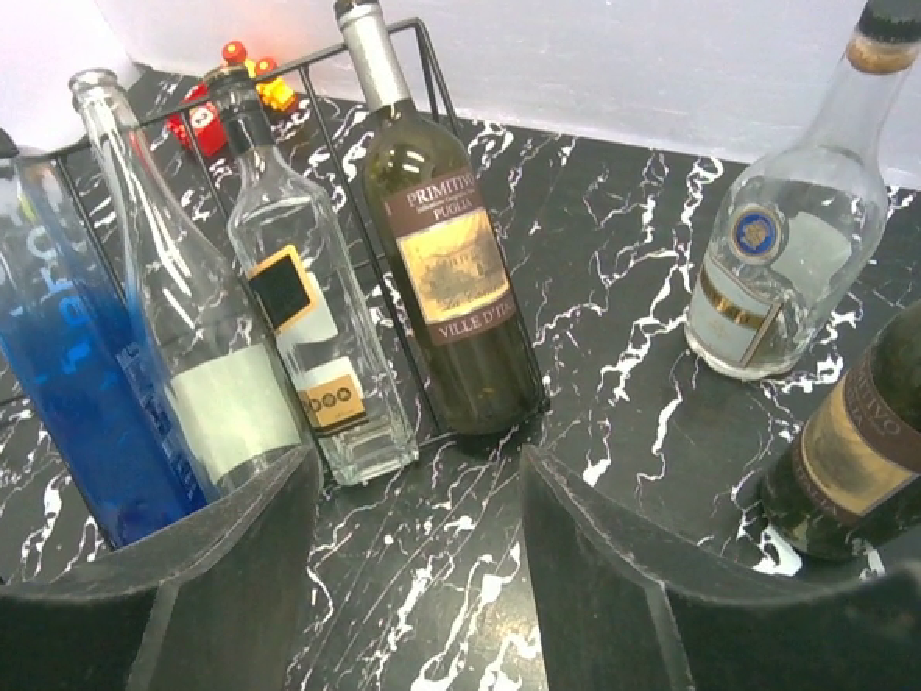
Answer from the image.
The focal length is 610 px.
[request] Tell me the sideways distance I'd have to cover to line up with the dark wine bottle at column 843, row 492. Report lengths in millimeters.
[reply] Right: 218 mm.
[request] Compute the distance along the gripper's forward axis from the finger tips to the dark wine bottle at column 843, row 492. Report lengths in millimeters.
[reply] Roughly 77 mm.
